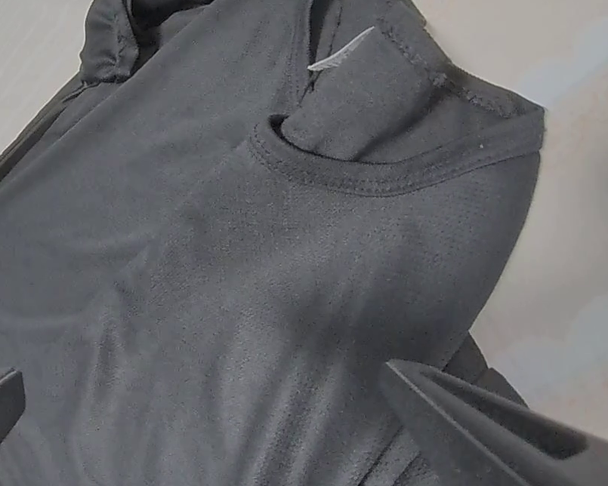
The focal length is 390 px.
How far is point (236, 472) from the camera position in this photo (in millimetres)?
145

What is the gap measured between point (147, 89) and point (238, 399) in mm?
187

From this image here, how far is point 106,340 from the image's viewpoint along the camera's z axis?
19.8cm

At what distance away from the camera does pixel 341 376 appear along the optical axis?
13.9cm

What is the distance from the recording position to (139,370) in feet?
0.60

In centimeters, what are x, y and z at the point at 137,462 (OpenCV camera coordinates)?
(-7.4, 11.1, 17.1)

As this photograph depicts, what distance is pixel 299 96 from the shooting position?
167mm

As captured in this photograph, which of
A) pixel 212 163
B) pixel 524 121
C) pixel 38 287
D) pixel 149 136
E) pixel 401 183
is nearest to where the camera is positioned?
pixel 524 121

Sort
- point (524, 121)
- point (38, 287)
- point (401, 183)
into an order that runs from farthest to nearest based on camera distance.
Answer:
point (38, 287), point (401, 183), point (524, 121)

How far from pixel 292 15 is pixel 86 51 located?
165mm

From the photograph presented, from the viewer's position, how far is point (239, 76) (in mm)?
189

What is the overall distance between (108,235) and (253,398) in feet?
0.45

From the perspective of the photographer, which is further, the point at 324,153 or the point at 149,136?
the point at 149,136

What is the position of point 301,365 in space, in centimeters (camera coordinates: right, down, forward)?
(0.0, 4.5, 14.6)

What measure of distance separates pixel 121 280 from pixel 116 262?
0.055ft

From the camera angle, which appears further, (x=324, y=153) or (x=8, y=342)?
(x=8, y=342)

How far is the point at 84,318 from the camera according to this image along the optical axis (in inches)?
8.37

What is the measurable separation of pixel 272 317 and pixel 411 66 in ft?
0.34

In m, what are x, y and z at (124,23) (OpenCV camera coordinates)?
(-0.113, -0.145, 0.214)

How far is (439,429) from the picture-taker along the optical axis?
0.08 m

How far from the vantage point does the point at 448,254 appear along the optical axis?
0.436 ft

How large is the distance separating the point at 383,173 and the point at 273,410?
9.7 cm

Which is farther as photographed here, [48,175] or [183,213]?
[48,175]
